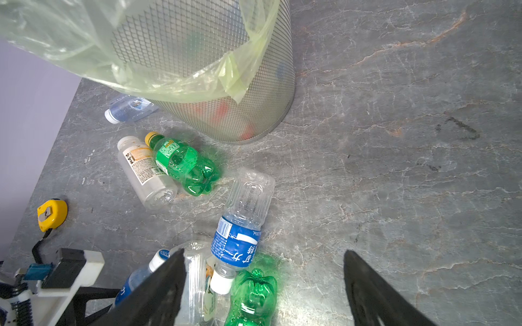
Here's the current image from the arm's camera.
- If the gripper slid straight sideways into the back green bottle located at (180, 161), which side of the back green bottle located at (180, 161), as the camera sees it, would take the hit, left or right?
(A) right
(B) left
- A
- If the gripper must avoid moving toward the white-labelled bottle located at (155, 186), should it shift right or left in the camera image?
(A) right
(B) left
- A
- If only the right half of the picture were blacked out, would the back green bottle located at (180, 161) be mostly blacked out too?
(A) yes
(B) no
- B
